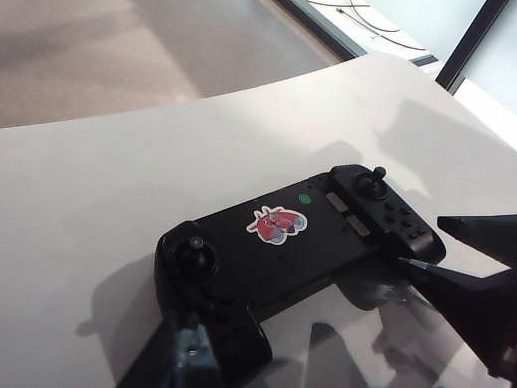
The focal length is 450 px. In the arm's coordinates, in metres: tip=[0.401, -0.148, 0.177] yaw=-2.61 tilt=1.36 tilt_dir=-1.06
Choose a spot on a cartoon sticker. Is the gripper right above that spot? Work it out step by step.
Cartoon sticker: at (275, 223)
Going straight down, the gripper lands: below the image
Gap right in the image ~ 0.072 m
Gap up in the image ~ 0.182 m
Image right, in the arm's axes = (cos(yaw), sin(yaw)) = (cos(-2.61), sin(-2.61)) = (-0.862, -0.507)
Image up, in the arm's axes = (-sin(yaw), cos(yaw)) = (0.507, -0.862)
Move = gap right * image right + gap up * image up = 0.072 * (-0.862, -0.507) + 0.182 * (0.507, -0.862) = (0.030, -0.193) m
New position = tip + move = (0.401, -0.148) + (0.030, -0.193) = (0.431, -0.341) m
Distance to move = sqrt(0.030**2 + (-0.193)**2) = 0.195 m
Lined up (within 0.02 m)? 0.195 >= 0.02, so no
